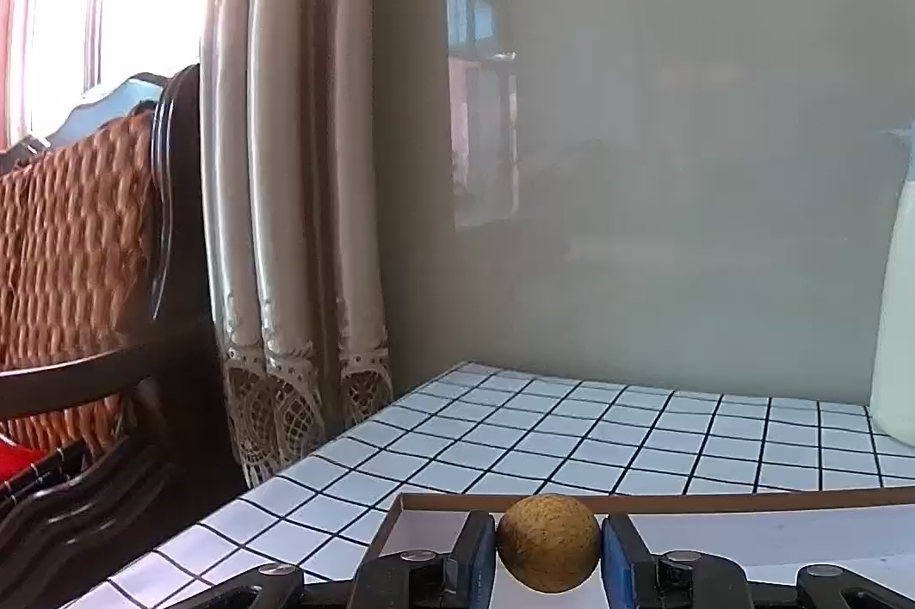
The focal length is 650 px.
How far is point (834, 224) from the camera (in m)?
0.56
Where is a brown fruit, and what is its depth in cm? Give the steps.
Pixel: (547, 534)
Edges: (548, 494), (548, 592)
Size in the image = 592 - 494 = 98 px
True size ≈ 2.3 cm
Distance from the camera = focal length * true size / size in the image = 650 * 2.3 / 98 = 15.3 cm
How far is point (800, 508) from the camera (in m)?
0.33
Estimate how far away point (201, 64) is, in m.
0.60
